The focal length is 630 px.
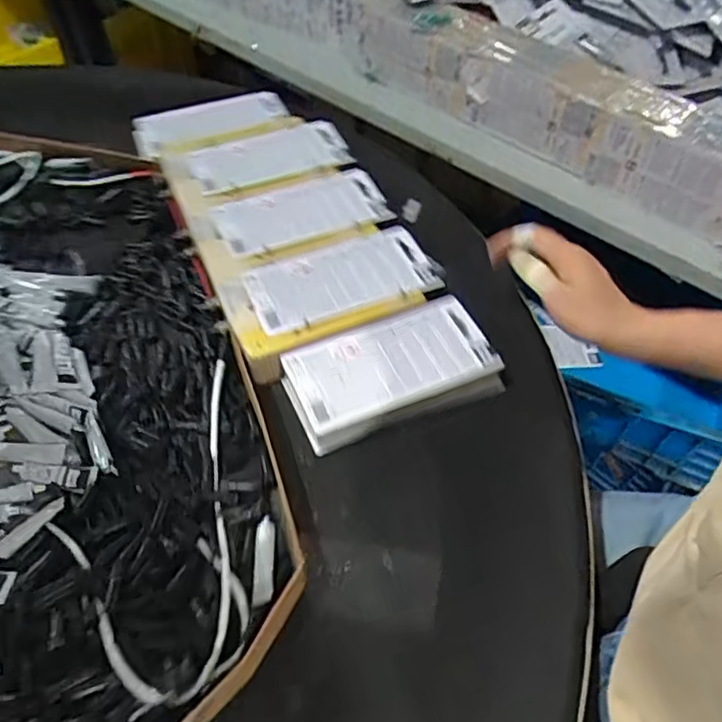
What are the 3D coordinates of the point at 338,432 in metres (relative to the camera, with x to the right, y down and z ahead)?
(-0.017, 0.057, 0.495)

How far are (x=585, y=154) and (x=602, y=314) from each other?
0.298 m

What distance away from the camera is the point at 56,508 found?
459 mm

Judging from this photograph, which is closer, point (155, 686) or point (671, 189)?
point (155, 686)

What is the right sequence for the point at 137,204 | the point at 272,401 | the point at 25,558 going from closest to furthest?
1. the point at 25,558
2. the point at 272,401
3. the point at 137,204

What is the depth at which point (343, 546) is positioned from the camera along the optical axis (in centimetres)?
45.4

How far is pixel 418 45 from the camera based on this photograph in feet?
2.669

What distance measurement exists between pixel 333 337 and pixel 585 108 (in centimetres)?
38.6

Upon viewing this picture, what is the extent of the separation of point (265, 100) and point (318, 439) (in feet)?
2.103

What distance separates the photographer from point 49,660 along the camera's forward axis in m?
0.396

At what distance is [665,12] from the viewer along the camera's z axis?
801 mm

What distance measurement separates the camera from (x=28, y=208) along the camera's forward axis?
69.8 cm

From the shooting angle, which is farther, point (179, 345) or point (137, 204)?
point (137, 204)

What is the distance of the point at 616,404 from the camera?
31.15 inches

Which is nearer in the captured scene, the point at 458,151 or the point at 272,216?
the point at 272,216

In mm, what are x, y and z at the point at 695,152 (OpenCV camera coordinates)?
(333, -207, 625)

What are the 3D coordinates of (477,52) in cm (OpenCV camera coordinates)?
(14.6, -38.5, 78.4)

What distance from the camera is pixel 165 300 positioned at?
2.012 ft

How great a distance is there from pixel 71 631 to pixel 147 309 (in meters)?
0.303

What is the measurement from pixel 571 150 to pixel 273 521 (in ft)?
1.776

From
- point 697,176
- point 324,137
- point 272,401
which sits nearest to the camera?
point 272,401

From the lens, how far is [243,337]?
0.552 metres

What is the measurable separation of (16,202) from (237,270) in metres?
0.289
